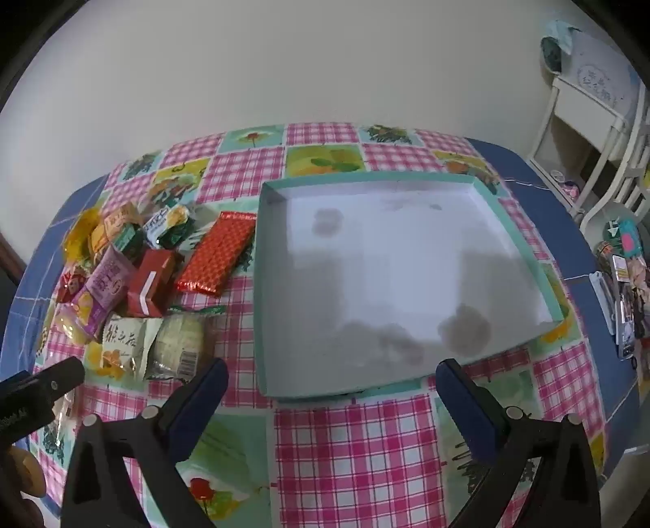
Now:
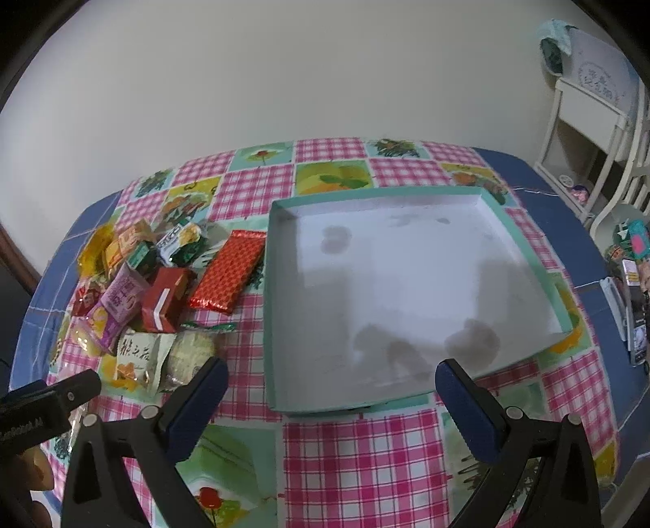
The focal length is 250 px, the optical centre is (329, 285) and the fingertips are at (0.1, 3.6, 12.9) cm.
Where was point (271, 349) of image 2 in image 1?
[261, 333]
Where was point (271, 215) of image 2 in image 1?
[261, 196]
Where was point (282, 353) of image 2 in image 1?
[272, 337]
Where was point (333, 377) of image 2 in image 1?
[325, 361]
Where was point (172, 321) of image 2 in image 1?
[159, 305]
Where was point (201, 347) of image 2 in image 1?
[188, 331]
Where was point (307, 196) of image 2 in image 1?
[298, 178]
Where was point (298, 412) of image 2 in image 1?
[290, 397]
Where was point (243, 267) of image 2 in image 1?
[232, 249]
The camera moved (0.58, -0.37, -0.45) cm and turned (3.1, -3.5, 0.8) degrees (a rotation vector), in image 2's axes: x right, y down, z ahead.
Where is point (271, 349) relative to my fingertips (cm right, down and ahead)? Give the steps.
In image 1: (261, 333)
Lens distortion: small
Corrected for the turn = (261, 333) rotated by (-3.1, 3.5, -0.8) degrees = (277, 347)
Disparity in x = 277 − 271 = 6 px, too small to triangulate
Depth ≈ 19.9 cm
Right of the camera ≈ -4.8 cm
Down from the camera ≈ 5.4 cm
Offset = (right, down, depth) − fingertips = (-4.8, 5.4, 19.9) − (0.1, 3.6, 12.9) = (-4.9, 1.8, 7.0) cm
Between the fingers? no
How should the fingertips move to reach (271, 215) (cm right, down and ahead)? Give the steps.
In image 1: (261, 196)
Lens distortion: small
Corrected for the turn = (261, 196) rotated by (-3.1, 3.5, -0.8) degrees = (277, 213)
Disparity in x = 277 − 271 = 6 px, too small to triangulate
Depth ≈ 27.2 cm
Right of the camera ≈ -6.6 cm
Down from the camera ≈ -8.0 cm
Offset = (right, down, depth) − fingertips = (-6.6, -8.0, 27.2) − (0.1, 3.6, 12.9) = (-6.7, -11.6, 14.3) cm
Between the fingers? no
